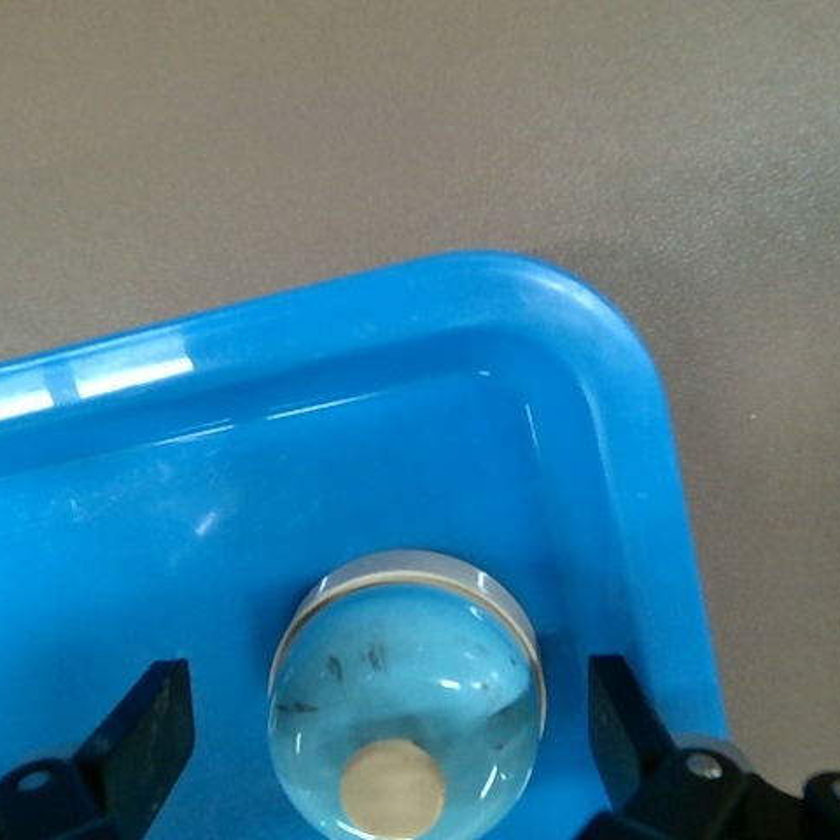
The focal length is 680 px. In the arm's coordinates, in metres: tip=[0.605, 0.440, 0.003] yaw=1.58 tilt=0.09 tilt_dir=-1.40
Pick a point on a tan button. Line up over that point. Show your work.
Tan button: pixel (392, 790)
Spot straight below the gripper: (390, 669)
Gap right in the picture: about 0.006 m
Gap up in the picture: about -0.004 m
Picture right, in the arm's axes = (cos(yaw), sin(yaw)) = (cos(1.58), sin(1.58)) = (-0.009, 1.000)
Picture up, in the arm's axes = (-sin(yaw), cos(yaw)) = (-1.000, -0.009)
Move = gap right * picture right + gap up * picture up = 0.006 * (-0.009, 1.000) + (-0.004) * (-1.000, -0.009) = (0.004, 0.006) m
Goal = tip + move = (0.605, 0.440) + (0.004, 0.006) = (0.609, 0.446) m
Distance to move = sqrt(0.004^2 + 0.006^2) = 0.007 m
Lined up already (within 0.02 m)? 0.007 < 0.02, so yes
